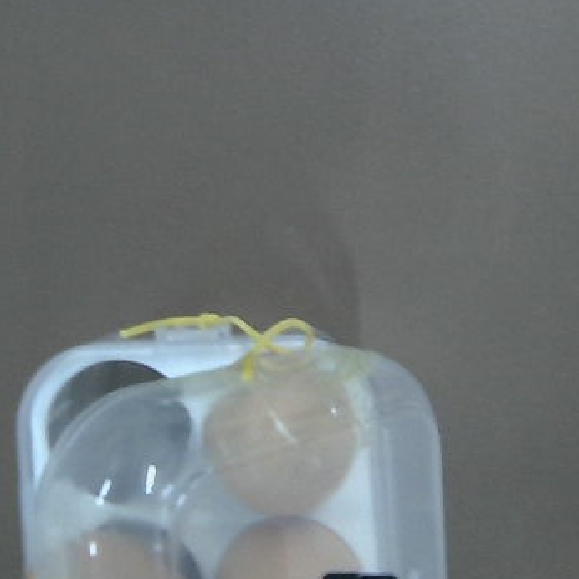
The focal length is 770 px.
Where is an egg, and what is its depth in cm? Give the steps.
Position in the image: (281, 559)
Opposite edges: (225, 558), (357, 558)
Span in pixels = 357 - 225 = 132 px
Actual span: about 3.7 cm
Depth = focal length * actual span / span in pixels = 770 * 3.7 / 132 = 21.6 cm
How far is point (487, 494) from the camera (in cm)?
25.7
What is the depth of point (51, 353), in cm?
25.8
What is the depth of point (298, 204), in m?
0.26
